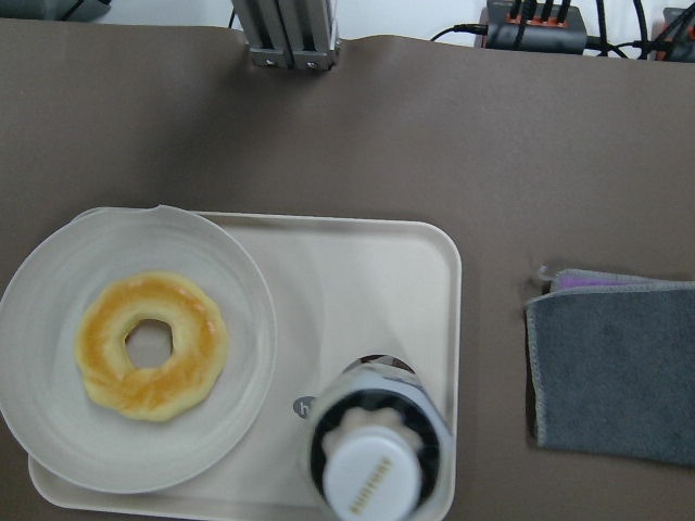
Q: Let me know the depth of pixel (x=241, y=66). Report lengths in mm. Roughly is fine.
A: 409 millimeters
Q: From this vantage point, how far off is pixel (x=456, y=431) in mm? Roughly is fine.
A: 363 millimeters
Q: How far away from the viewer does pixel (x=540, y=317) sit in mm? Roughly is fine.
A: 365 millimeters
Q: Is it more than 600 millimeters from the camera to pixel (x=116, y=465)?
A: no
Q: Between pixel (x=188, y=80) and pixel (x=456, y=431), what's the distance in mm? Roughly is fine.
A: 345 millimeters
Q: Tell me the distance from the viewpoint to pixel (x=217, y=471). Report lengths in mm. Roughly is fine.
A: 365 millimeters
